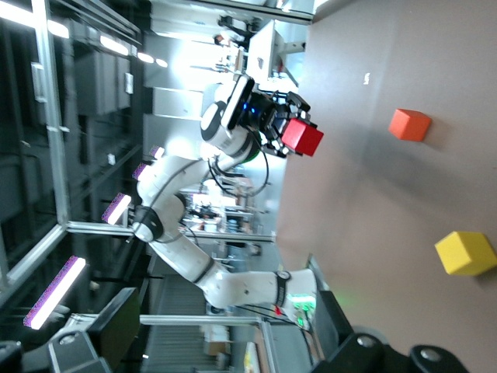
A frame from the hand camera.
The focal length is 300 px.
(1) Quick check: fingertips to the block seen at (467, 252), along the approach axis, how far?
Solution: 251mm
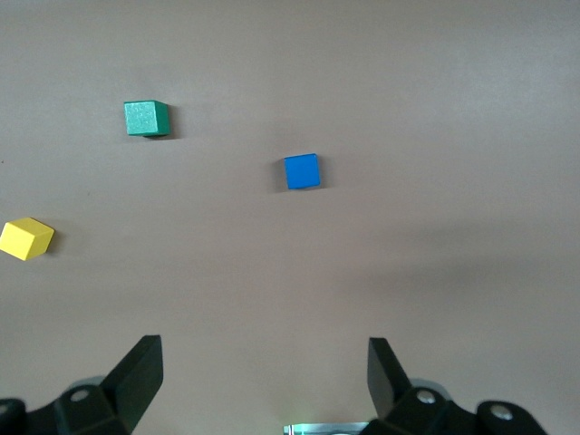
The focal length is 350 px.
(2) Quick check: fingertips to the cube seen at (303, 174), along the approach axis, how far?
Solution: 390mm
